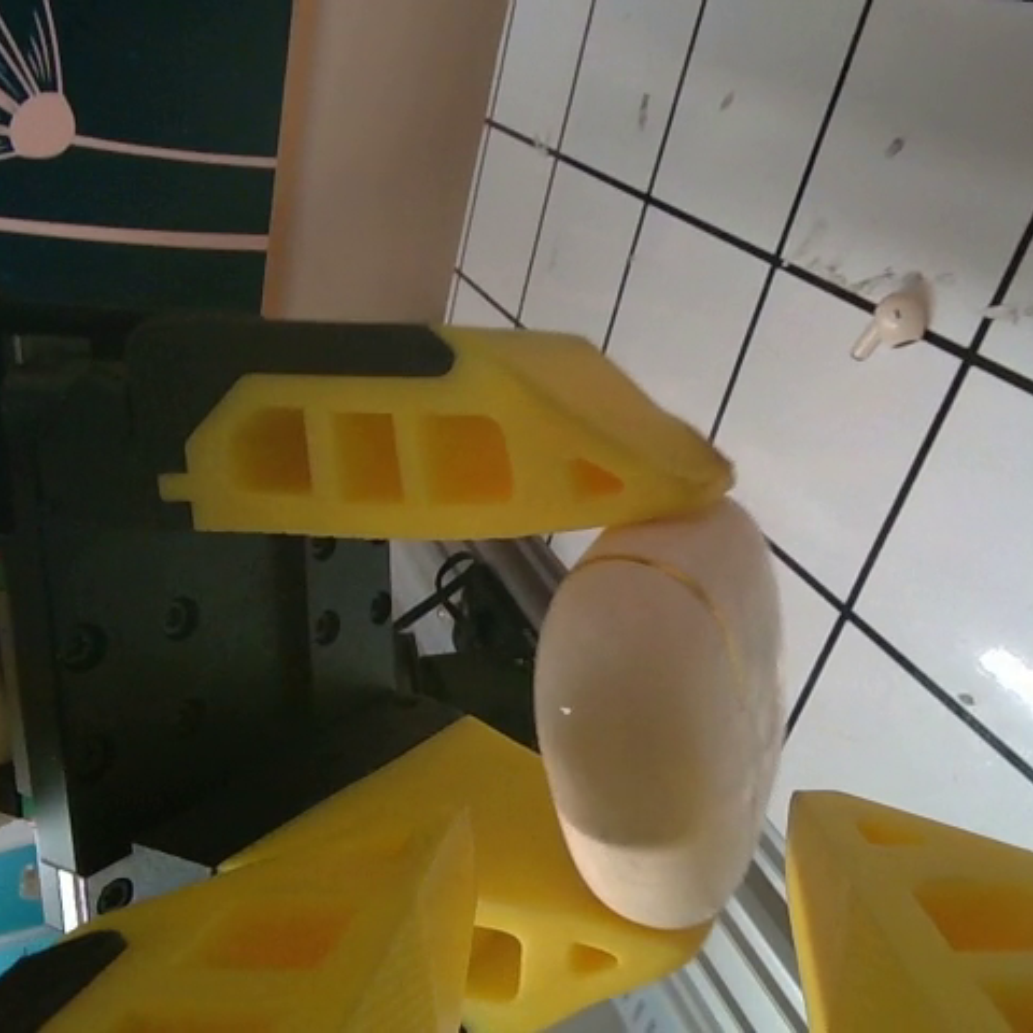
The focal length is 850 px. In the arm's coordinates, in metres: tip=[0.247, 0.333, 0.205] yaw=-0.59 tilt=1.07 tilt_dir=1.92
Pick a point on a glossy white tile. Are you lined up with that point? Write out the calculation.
Glossy white tile: pixel (965, 95)
Going straight down, the gripper lands at: (638, 836)
Gap right in the image ≈ -0.071 m, ignoring height (the point only appears right of the landing spot because of the viewpoint)
Gap up in the image ≈ 0.183 m
Image right, in the arm's axes = (cos(yaw), sin(yaw)) = (cos(-0.59), sin(-0.59)) = (0.831, -0.556)
Image up, in the arm's axes = (-sin(yaw), cos(yaw)) = (0.556, 0.831)
Move = gap right × image right + gap up × image up = -0.071 × (0.831, -0.556) + 0.183 × (0.556, 0.831) = (0.043, 0.192) m
Goal = tip + move = (0.247, 0.333) + (0.043, 0.192) = (0.290, 0.525) m
Length of the move = √(0.043² + 0.192²) = 0.197 m
Lined up (within 0.02 m)? 0.197 ≥ 0.02, so no
